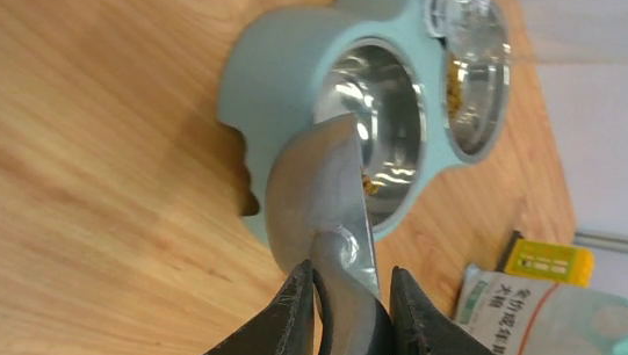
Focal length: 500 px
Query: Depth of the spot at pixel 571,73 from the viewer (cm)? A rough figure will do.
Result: Approx. 66 cm
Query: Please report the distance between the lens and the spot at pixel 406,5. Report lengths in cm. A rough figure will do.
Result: Approx. 32 cm
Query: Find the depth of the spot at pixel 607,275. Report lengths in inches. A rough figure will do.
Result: Approx. 38 in
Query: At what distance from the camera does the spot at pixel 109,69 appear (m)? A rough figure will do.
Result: Approx. 0.24 m
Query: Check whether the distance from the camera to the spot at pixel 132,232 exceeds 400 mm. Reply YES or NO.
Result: NO
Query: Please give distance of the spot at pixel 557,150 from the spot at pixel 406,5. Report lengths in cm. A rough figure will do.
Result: Approx. 61 cm
